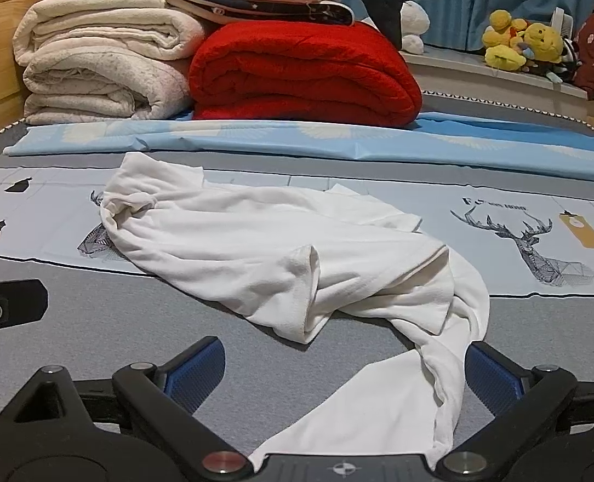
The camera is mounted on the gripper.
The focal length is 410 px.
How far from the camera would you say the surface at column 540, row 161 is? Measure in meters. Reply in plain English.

The estimated depth of the surface at column 540, row 161 from the camera is 0.800 meters.

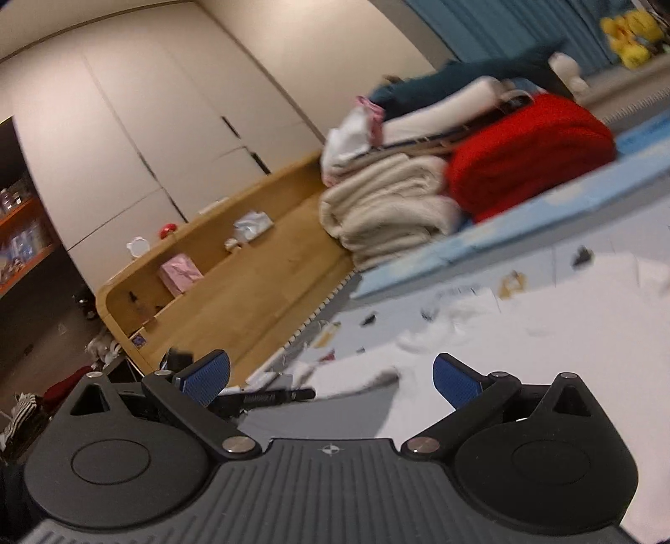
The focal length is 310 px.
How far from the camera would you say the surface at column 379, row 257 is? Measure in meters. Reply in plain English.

The estimated depth of the surface at column 379, row 257 from the camera is 1.274 meters.

